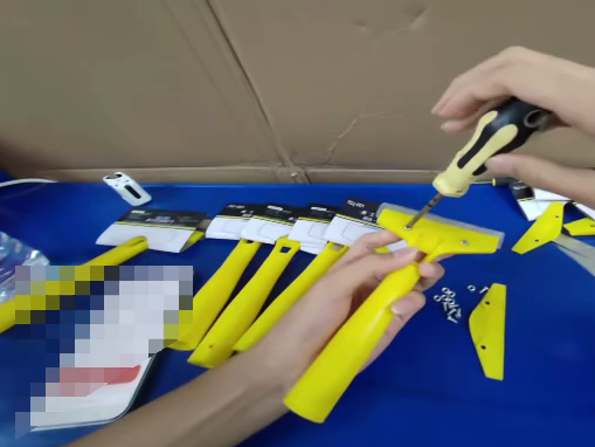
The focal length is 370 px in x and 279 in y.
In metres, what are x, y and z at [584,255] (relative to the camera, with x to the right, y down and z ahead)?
(0.283, 0.049, 0.320)

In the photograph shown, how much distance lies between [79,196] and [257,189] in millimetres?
356

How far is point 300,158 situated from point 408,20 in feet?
0.859

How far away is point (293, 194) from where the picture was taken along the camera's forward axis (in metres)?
0.487

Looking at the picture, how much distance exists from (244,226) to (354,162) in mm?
165

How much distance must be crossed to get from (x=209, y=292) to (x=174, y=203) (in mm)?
205

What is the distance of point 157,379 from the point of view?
369 mm

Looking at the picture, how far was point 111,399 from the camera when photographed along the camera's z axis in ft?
1.203

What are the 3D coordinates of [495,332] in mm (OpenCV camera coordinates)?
(164, 124, 298)

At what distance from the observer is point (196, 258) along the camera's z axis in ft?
1.559

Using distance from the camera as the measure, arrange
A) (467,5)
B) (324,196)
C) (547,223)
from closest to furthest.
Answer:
(467,5) → (547,223) → (324,196)

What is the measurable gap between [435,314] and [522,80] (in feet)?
0.905

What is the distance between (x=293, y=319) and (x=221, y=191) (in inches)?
12.99

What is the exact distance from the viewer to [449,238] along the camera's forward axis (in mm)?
280

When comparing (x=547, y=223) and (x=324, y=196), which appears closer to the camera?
(x=547, y=223)

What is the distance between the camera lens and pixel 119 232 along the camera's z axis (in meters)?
0.528

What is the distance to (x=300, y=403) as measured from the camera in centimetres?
24.7

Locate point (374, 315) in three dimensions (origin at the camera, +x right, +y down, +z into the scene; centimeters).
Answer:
(5.3, 8.2, 26.2)

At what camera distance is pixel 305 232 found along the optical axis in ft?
1.362

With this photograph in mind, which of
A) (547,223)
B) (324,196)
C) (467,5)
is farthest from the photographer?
(324,196)

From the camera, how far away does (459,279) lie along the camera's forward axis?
1.127 ft
